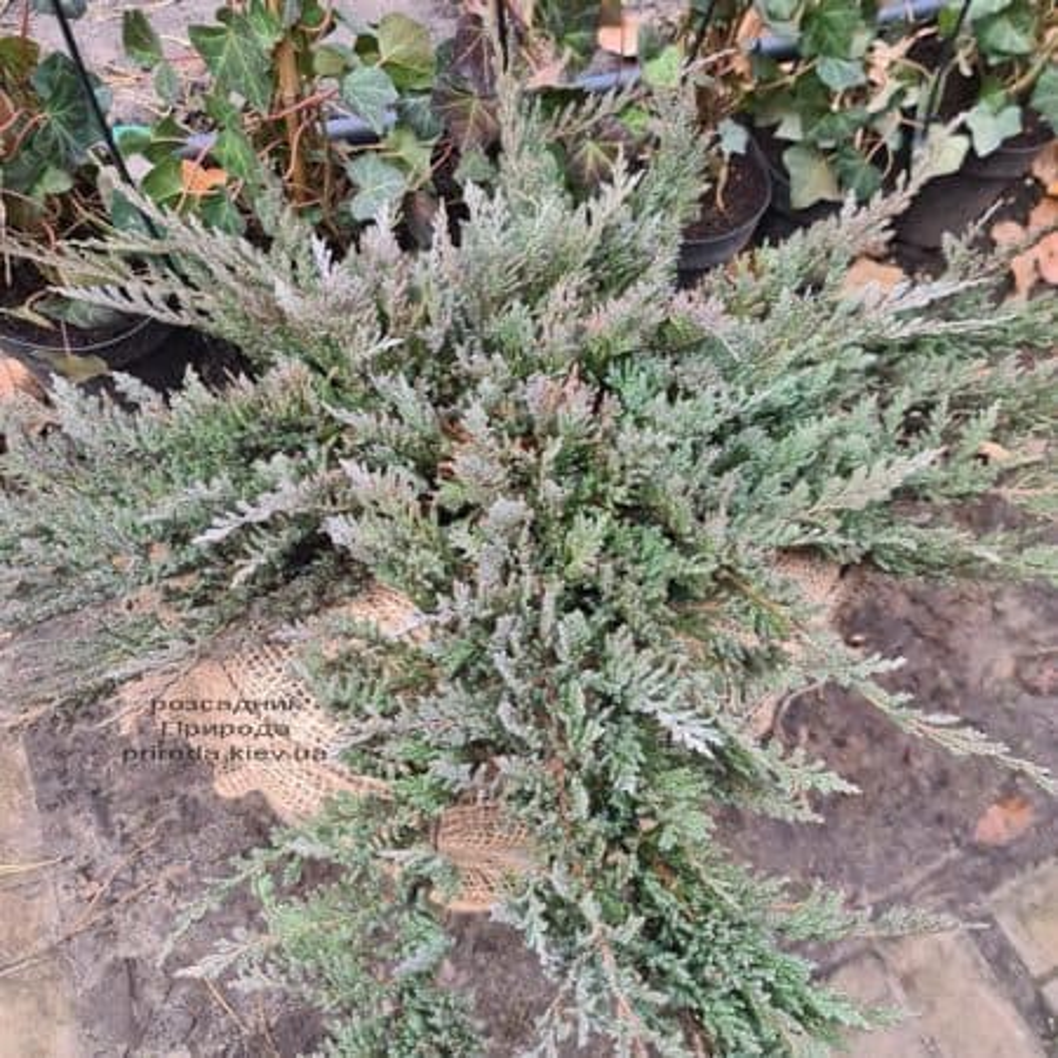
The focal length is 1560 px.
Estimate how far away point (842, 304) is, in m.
1.047
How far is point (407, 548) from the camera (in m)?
0.979
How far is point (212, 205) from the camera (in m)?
1.120
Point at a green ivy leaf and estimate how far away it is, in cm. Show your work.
Position in the image: (64, 111)
Edges: (52, 52), (74, 163)
Apparent span = √((74 − 52)² + (163 − 52)²) = 113 px
Actual span ≈ 8.0 cm
Depth = focal length × actual span / apparent span = 1560 × 8.0 / 113 = 110.4 cm
